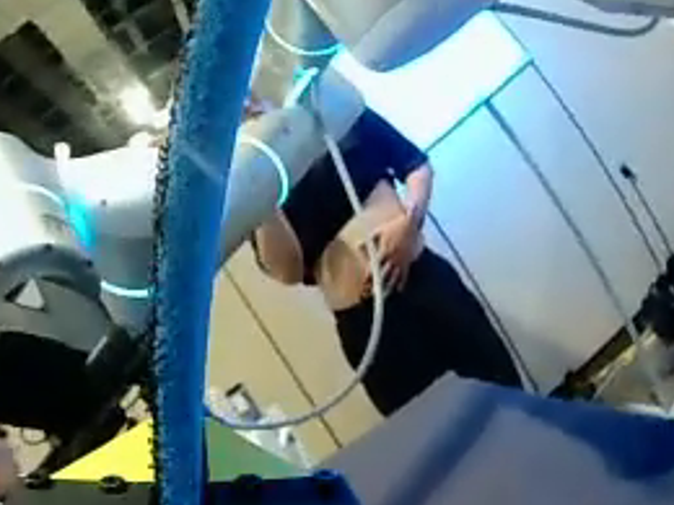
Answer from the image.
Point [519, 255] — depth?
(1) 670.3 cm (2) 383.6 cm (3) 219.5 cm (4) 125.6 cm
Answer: (3) 219.5 cm
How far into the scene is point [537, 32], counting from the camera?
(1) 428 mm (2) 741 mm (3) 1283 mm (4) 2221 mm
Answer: (4) 2221 mm
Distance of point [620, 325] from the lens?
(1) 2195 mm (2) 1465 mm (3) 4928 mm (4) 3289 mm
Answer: (1) 2195 mm
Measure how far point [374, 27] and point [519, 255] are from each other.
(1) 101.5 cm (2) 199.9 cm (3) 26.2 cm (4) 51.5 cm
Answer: (2) 199.9 cm
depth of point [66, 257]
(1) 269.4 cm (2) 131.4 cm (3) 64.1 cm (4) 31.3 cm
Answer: (4) 31.3 cm
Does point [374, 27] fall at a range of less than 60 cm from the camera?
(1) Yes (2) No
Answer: (1) Yes
